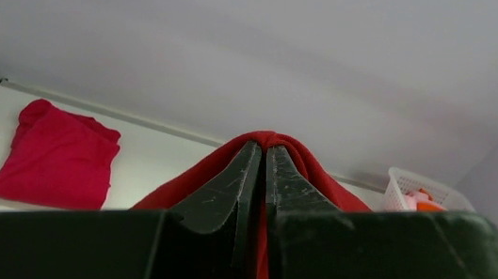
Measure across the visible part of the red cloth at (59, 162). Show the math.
Physical size: about 15.0 cm
Opposite edges: (12, 145), (109, 181)
Apparent size = sqrt((109 - 12)^2 + (181 - 145)^2) = 103 px
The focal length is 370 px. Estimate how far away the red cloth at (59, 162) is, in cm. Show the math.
Depth = focal length * physical size / apparent size = 370 * 15.0 / 103 = 53.9 cm
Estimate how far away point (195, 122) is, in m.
0.843
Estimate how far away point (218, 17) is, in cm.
70.3
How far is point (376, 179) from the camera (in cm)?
103.9
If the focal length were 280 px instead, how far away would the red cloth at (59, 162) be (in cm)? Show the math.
Depth = focal length * physical size / apparent size = 280 * 15.0 / 103 = 40.8 cm
